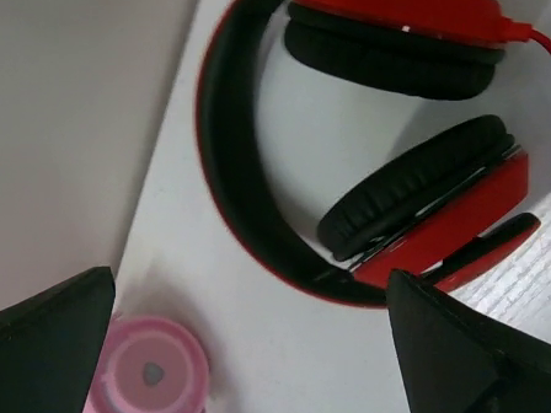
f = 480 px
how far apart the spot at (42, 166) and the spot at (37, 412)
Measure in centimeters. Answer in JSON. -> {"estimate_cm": 23.6}
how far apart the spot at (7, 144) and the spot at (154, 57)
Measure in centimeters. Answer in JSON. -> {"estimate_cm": 10.7}
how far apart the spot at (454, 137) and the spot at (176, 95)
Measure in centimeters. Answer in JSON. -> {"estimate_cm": 22.2}
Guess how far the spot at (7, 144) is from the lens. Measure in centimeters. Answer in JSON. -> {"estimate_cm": 27.3}
